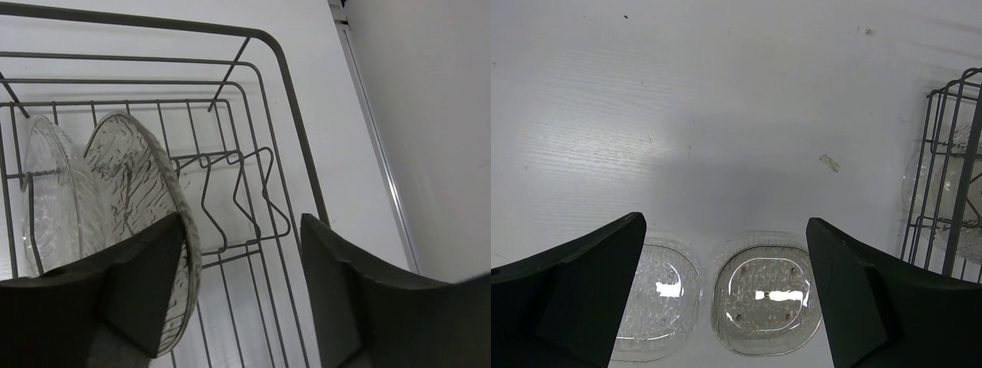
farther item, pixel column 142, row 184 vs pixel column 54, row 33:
Pixel column 54, row 33
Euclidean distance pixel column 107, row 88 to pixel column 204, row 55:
12.1 cm
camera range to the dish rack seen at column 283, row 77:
26.6 cm
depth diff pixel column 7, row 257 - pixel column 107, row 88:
-6.0 cm
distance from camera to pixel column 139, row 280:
9.5 cm
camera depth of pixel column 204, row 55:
36.0 cm
